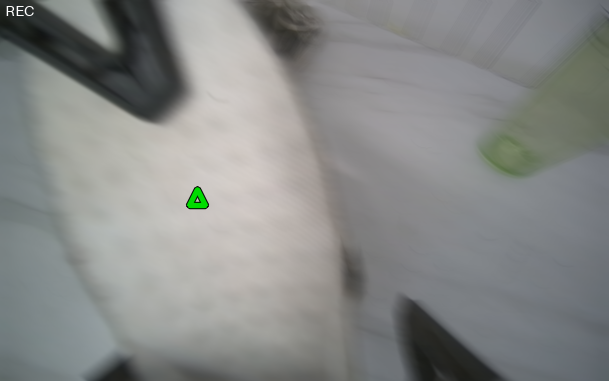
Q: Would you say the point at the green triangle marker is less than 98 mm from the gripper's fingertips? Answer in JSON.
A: {"answer": true}
